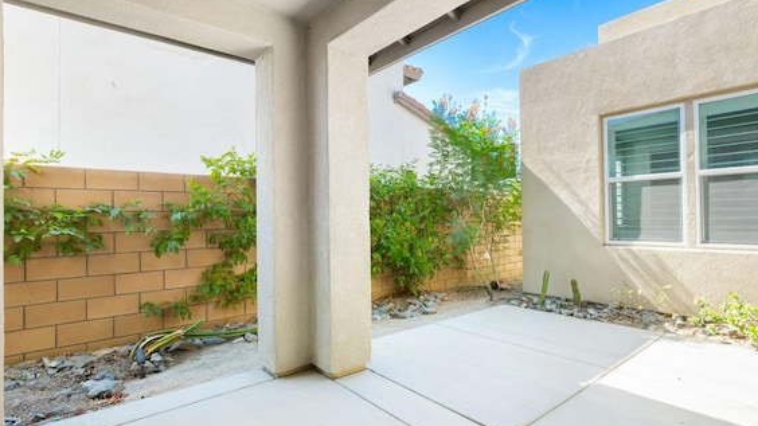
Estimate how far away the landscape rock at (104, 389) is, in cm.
266.4
